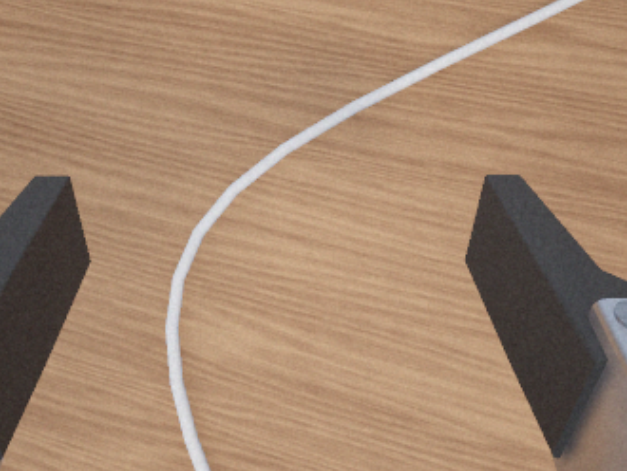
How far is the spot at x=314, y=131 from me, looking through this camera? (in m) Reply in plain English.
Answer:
The spot at x=314, y=131 sits 0.185 m from the camera.
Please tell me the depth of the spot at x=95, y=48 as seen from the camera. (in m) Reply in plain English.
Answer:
In this image, the depth of the spot at x=95, y=48 is roughly 0.197 m.
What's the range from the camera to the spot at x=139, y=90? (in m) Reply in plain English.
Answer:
Along the camera's viewing axis, the spot at x=139, y=90 is 0.194 m out.
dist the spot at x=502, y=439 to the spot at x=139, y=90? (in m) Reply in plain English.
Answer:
The real-world distance between the spot at x=502, y=439 and the spot at x=139, y=90 is approximately 0.170 m.
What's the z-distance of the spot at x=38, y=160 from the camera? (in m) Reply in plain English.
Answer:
The depth of the spot at x=38, y=160 is 0.193 m.
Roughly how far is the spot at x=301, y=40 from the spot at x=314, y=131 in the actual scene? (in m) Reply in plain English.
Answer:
Taking depth into account, the spot at x=301, y=40 and the spot at x=314, y=131 are 0.038 m apart.
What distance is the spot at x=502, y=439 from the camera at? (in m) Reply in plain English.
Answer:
The spot at x=502, y=439 appears at a camera distance of 0.177 m.
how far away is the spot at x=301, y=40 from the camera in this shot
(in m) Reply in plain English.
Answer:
The distance between the lens and the spot at x=301, y=40 is 0.193 m.
